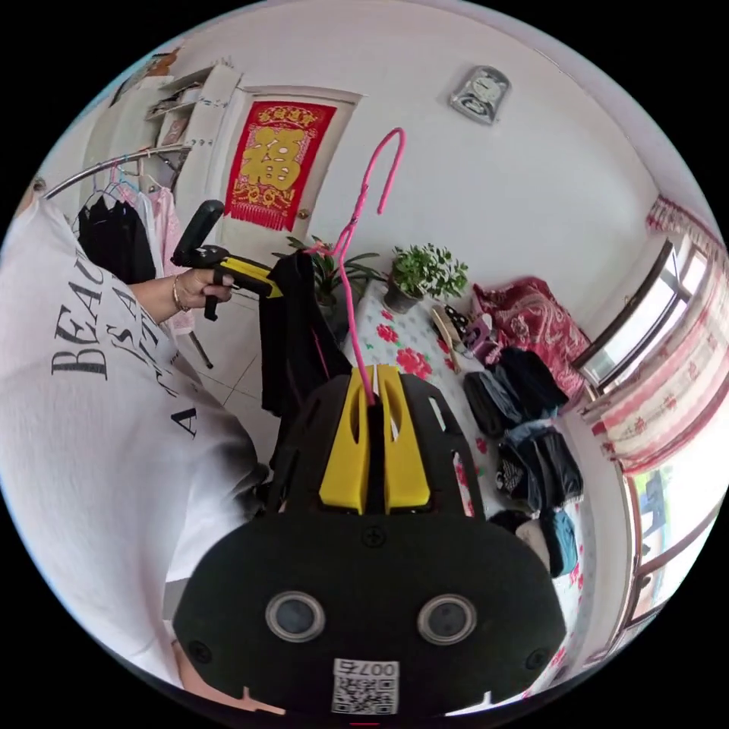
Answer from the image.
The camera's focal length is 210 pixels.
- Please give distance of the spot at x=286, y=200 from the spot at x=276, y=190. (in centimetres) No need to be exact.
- 12 cm
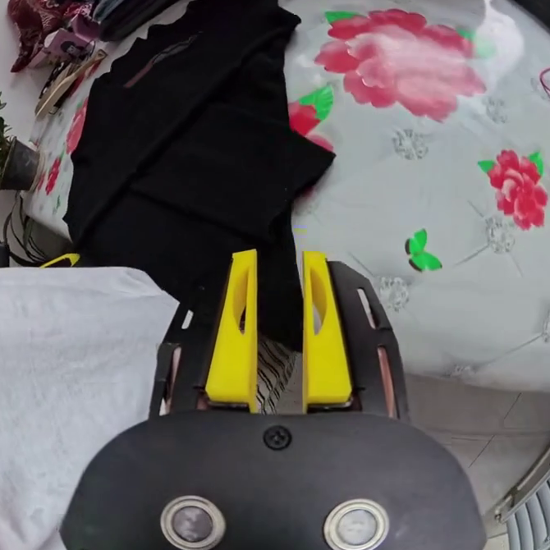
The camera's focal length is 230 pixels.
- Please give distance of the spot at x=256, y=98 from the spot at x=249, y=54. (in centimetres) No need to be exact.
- 7 cm
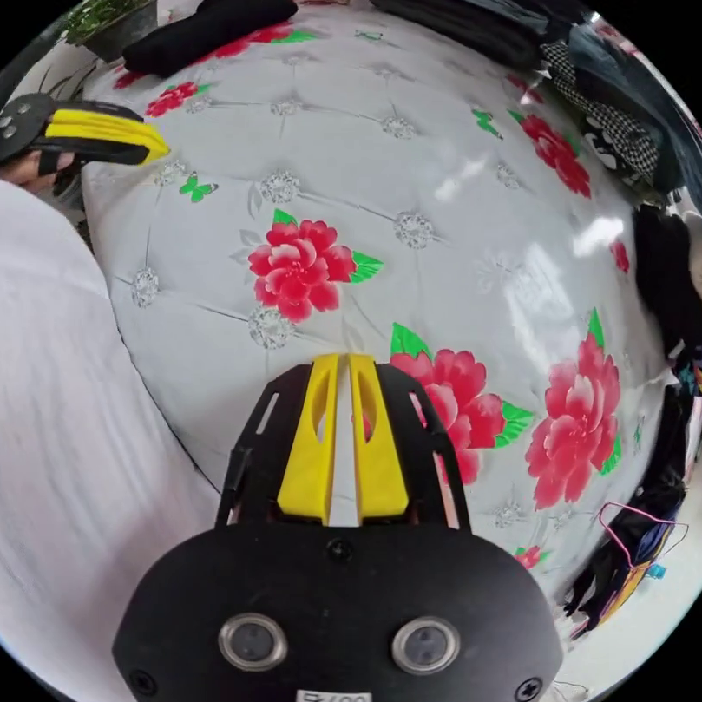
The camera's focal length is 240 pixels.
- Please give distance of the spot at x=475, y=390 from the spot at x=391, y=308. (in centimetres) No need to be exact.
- 9 cm
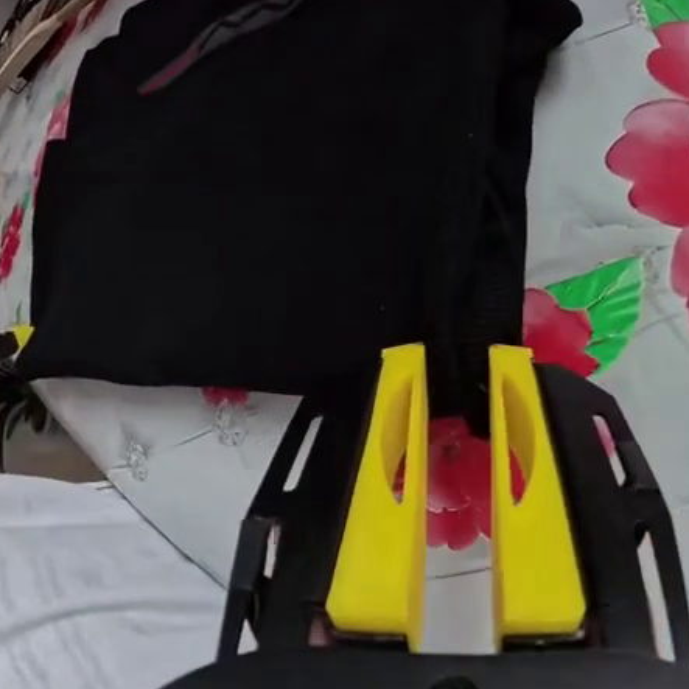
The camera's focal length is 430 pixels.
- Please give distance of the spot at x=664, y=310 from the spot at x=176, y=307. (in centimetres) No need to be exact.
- 27 cm
